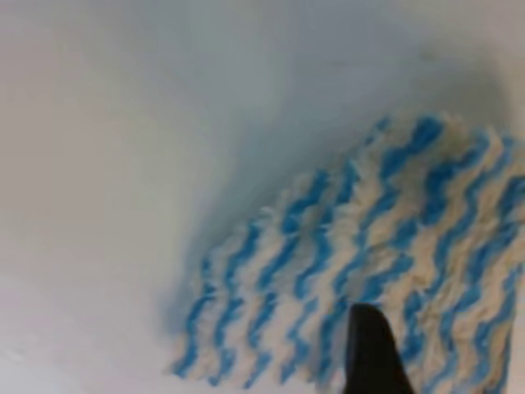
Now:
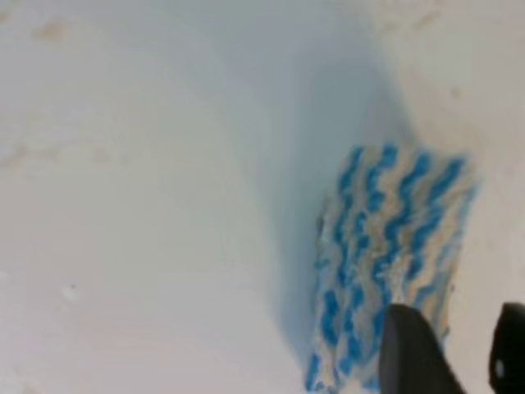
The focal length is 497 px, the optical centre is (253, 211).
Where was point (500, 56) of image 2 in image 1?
out of view
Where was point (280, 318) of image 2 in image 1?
[178, 279]
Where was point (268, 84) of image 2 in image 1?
out of view
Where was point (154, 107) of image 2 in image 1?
out of view
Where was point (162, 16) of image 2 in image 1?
out of view
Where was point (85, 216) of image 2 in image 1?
out of view
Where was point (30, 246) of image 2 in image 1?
out of view
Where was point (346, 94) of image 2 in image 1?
out of view
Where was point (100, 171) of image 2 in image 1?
out of view
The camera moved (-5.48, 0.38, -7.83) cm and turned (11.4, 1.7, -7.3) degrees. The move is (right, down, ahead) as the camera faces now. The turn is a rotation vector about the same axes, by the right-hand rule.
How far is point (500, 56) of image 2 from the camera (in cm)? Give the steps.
Match in image 1: out of view, so can't triangulate
Estimated depth: about 26.9 cm
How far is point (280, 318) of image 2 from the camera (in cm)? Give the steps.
Match in image 1: (178, 279)
Lens distortion: small
Without the rotation = (178, 279) rotated by (-11.4, -1.7, 7.3) degrees = (144, 373)
Disparity in x = 144 - 280 = -136 px
Pixels from centre = 144 - 253 = -109 px
Depth = (focal length * move right - pixels from centre * move ahead) / disparity = (497 * (-5.48) - (-109) * (-7.83)) / (-136) = (-2723.56 - 853.47) / (-136) = -3577.03 / (-136) = 26.3 cm
